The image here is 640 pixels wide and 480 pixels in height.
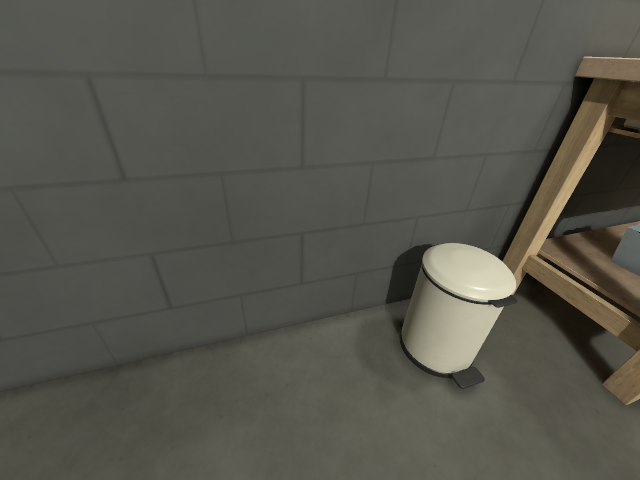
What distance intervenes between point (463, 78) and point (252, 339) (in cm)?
102.7

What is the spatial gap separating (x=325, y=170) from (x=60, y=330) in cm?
84.7

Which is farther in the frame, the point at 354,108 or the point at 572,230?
the point at 572,230

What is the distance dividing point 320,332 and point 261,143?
2.282ft

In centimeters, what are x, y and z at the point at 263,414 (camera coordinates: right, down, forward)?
(-16.0, 49.5, 80.8)

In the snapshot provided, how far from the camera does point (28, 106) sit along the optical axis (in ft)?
1.694

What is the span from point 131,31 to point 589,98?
1189 mm

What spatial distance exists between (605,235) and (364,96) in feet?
4.254

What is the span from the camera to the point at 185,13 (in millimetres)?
514

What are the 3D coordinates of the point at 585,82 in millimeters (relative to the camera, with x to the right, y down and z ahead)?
(819, -486, 878)

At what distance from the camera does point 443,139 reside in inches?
32.70

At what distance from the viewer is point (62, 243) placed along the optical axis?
0.661 meters

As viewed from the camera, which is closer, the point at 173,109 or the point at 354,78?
the point at 173,109

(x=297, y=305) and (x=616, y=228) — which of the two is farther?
(x=616, y=228)

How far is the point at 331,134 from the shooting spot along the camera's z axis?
0.719 m

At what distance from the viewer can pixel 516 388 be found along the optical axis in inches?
35.49

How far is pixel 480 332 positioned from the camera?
0.803 m

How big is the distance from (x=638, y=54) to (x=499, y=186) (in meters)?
0.537

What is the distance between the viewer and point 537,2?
0.699m

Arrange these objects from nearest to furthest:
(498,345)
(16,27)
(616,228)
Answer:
1. (16,27)
2. (498,345)
3. (616,228)

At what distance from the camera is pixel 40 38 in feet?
1.560

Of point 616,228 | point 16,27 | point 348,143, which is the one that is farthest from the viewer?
point 616,228

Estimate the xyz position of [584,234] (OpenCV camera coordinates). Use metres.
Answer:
(1.148, -0.024, 1.235)
